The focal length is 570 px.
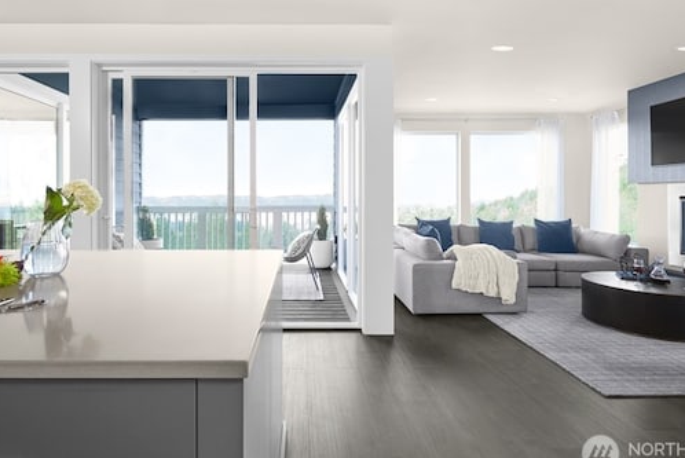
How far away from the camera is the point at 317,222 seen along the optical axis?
8.73 meters

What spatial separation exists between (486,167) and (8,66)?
665cm

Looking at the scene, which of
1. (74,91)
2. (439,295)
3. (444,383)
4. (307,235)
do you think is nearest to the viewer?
(444,383)

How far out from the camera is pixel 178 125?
4.81 meters

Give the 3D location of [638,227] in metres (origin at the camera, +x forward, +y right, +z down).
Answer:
(7.81, 4.02, -0.03)

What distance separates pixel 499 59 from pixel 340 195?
2815 millimetres

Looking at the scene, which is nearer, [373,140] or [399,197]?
[373,140]

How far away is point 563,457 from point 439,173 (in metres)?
6.62

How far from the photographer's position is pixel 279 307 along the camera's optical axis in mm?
2279

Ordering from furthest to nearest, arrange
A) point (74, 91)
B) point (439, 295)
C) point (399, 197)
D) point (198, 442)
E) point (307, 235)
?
point (399, 197) → point (307, 235) → point (439, 295) → point (74, 91) → point (198, 442)

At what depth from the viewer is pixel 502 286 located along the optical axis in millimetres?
5436

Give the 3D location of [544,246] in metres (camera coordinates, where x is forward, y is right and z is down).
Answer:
(7.55, 2.65, 0.23)

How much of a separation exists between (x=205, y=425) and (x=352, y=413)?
2199mm

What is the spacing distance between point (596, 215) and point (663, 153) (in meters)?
2.02

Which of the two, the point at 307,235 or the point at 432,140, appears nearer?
the point at 307,235

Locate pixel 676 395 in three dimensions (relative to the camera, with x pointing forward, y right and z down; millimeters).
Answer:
(3273, 1867, 929)

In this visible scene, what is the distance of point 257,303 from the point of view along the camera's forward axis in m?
1.40

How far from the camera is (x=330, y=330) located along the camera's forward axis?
16.0ft

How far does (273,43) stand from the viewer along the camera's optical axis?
4.50 metres

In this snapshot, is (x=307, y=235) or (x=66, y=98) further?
(x=307, y=235)

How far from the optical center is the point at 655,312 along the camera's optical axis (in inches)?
178

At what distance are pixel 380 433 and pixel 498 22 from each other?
323 centimetres

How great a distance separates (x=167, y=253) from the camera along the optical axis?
2.52 m
